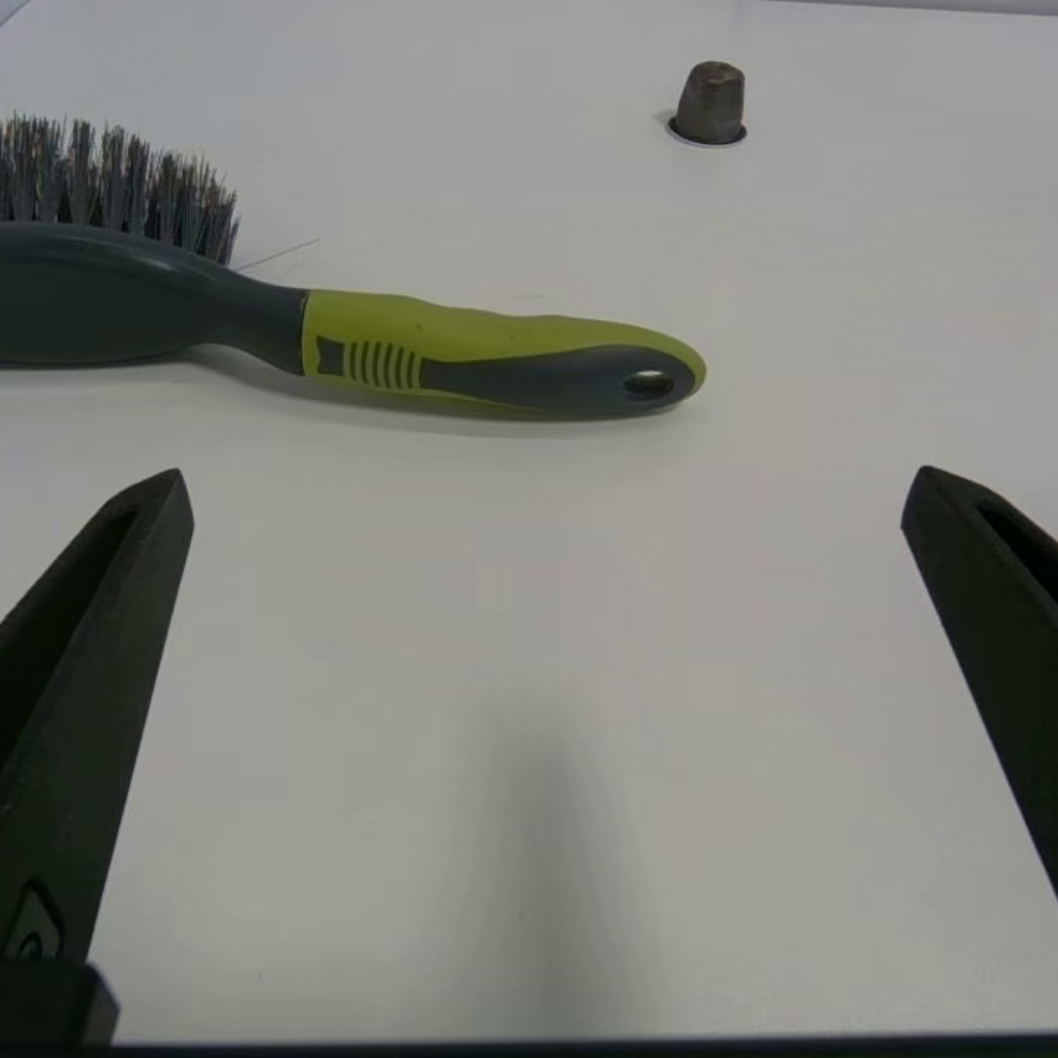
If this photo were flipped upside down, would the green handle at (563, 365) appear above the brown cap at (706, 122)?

yes

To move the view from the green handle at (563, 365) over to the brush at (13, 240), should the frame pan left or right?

left

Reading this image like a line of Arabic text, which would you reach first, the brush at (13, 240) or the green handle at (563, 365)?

the green handle

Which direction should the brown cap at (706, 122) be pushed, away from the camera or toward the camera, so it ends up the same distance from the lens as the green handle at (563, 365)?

toward the camera

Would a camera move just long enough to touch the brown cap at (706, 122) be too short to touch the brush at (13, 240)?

no

